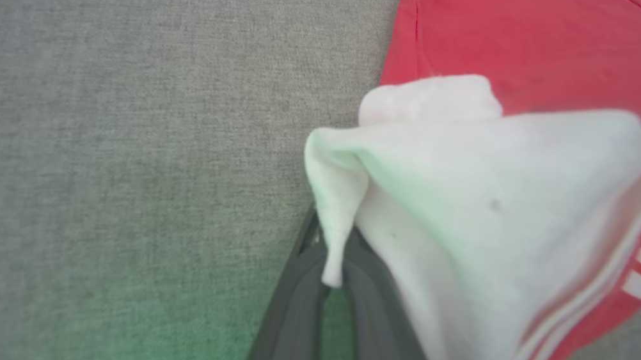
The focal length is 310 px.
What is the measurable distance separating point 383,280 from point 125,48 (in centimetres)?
11.8

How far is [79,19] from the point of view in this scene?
0.116 meters

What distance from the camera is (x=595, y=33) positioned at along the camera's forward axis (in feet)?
0.530

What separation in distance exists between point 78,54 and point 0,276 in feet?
0.242

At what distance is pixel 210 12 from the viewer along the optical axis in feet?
0.412

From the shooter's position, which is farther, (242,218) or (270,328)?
(242,218)

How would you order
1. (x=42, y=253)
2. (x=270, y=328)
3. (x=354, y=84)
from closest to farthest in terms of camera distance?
(x=270, y=328) → (x=42, y=253) → (x=354, y=84)

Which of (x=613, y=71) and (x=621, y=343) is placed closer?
(x=621, y=343)

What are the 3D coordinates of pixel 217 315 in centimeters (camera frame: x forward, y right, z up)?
(9.2, -2.8, -3.7)

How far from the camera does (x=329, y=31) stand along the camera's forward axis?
0.130m

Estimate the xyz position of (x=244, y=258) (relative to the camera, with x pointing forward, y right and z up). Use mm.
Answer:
(97, -22, -23)

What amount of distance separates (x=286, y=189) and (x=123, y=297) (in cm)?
5.3

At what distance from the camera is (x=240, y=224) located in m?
0.099

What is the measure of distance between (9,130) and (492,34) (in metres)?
0.196

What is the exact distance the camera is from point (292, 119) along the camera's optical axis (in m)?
0.113

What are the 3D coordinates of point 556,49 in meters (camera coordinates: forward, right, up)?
(0.151, 0.124, 0.069)

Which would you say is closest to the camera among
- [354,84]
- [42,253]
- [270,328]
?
[270,328]

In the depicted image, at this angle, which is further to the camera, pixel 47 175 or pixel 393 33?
pixel 393 33

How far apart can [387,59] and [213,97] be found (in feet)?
0.231

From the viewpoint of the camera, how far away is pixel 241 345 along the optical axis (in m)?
0.090

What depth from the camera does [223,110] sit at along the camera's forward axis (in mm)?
111

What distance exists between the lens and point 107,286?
89mm
